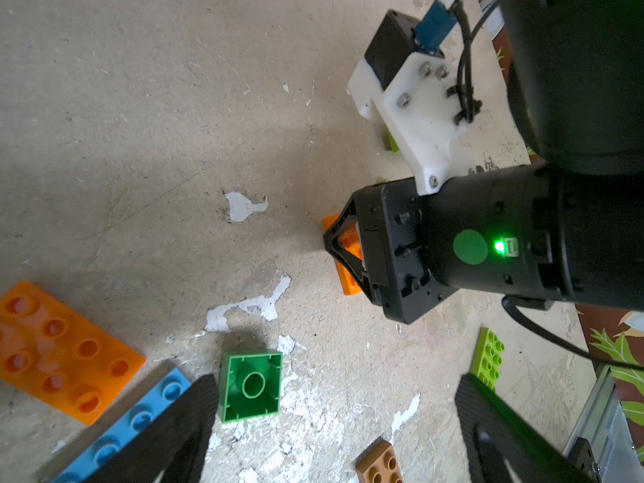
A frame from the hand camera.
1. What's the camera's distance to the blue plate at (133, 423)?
Around 0.139 metres.
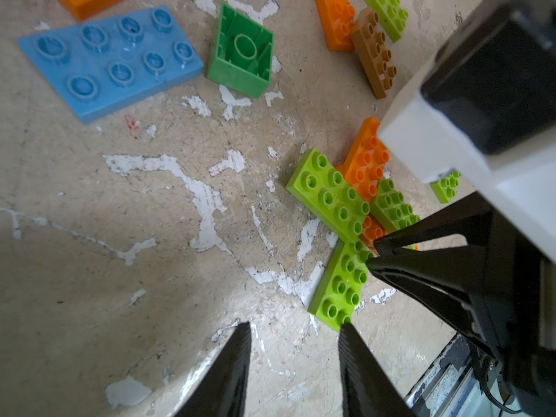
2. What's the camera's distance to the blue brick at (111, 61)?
Around 0.110 metres.
